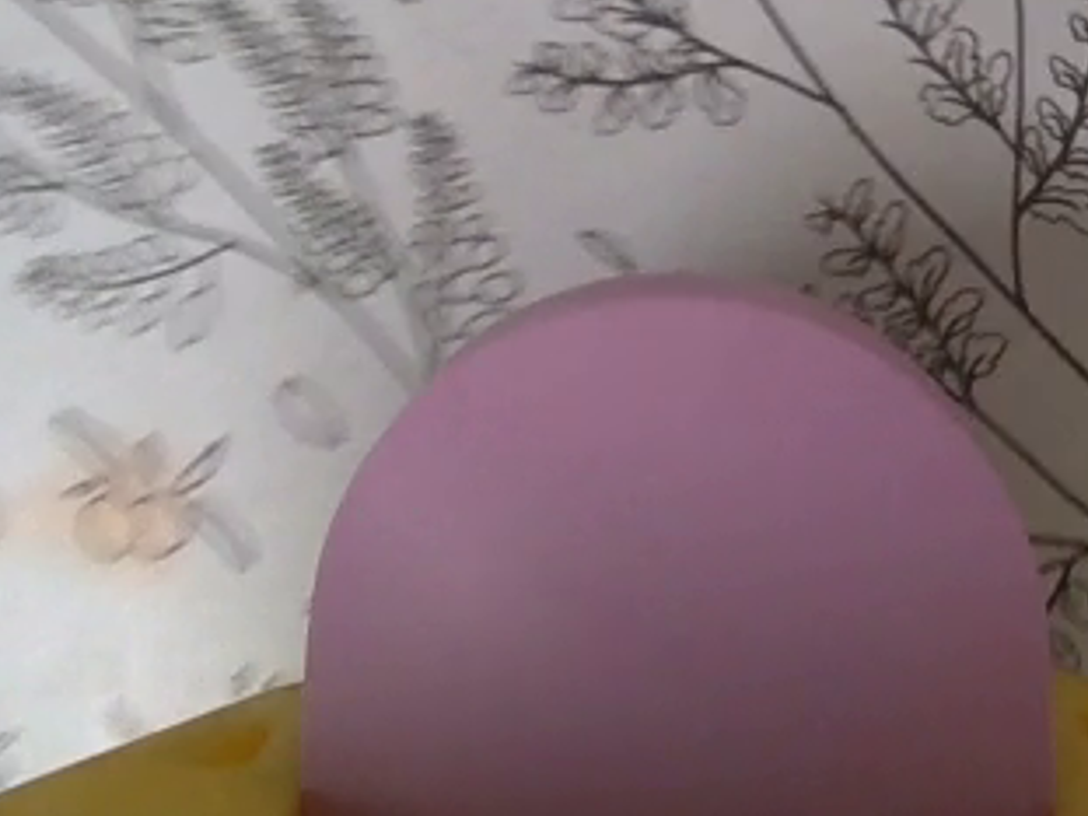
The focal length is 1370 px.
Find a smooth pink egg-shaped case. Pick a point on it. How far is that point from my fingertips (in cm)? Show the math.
Where the fingertips would meet: at (664, 747), depth ~ 9.3 cm
Smooth pink egg-shaped case: at (680, 786), depth ~ 6.9 cm
Ahead = object depth - fingertip depth = 6.9 - 9.3 = -2.4 cm
Right of the fingertips ~ 0.1 cm
Down from the fingertips ~ -0.7 cm
Distance = sqrt(ahead**2 + right**2 + down**2) = sqrt((-2.4)**2 + 0.1**2 + (-0.7)**2) = 2.5 cm
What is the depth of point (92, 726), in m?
0.110
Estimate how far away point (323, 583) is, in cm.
7.1
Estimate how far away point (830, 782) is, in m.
0.069
